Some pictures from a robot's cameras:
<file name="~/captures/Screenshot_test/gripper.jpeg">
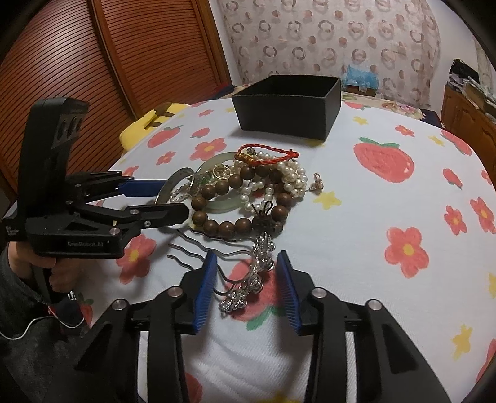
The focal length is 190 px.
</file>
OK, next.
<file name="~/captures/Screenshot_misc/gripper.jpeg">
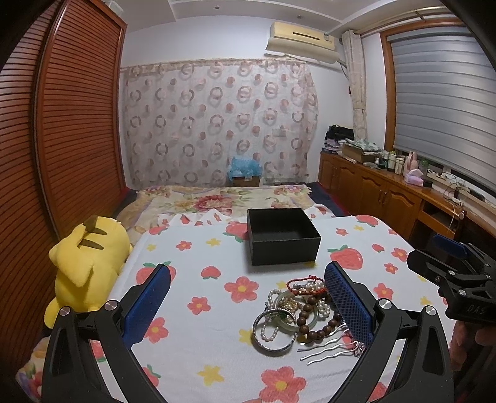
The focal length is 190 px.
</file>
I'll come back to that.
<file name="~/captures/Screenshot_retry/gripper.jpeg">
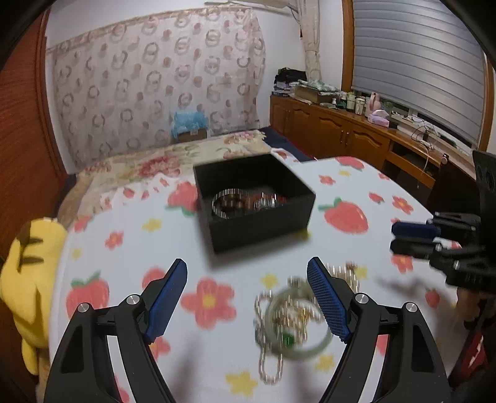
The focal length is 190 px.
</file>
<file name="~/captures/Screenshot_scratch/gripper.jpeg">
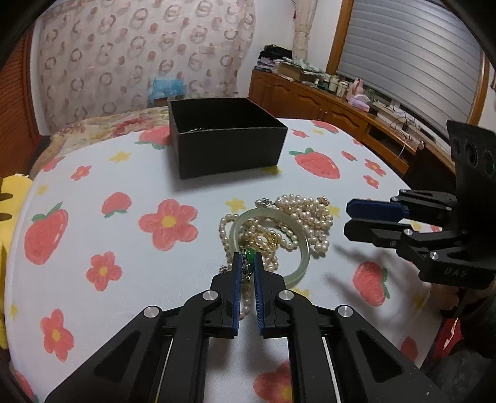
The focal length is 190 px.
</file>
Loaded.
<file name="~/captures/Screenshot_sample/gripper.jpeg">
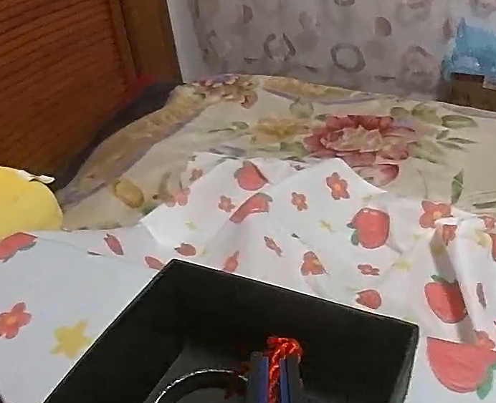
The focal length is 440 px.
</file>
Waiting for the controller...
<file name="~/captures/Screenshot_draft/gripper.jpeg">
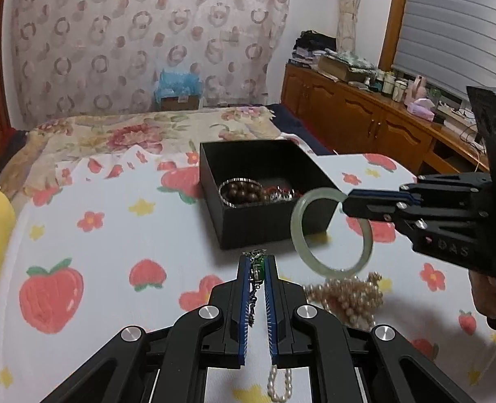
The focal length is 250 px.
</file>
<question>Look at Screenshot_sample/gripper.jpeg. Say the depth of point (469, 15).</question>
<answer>158.1 cm.</answer>
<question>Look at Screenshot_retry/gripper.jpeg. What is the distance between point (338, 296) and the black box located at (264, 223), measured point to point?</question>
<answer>14.0 cm.</answer>
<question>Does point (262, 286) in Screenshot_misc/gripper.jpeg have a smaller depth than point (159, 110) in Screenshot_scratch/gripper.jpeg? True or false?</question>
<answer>True.</answer>
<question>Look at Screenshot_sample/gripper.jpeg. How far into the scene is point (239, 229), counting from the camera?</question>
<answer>65.5 cm.</answer>
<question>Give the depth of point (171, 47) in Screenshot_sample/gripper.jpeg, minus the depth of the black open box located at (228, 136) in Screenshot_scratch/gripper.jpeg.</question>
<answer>200.1 cm.</answer>
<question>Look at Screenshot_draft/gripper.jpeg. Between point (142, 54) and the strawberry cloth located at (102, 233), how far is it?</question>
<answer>190.4 cm.</answer>
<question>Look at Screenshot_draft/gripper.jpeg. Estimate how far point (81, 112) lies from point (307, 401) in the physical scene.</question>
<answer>221.5 cm.</answer>
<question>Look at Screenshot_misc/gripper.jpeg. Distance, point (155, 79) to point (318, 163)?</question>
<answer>229.4 cm.</answer>
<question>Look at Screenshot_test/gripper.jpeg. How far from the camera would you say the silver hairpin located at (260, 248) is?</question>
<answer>12.9 cm.</answer>
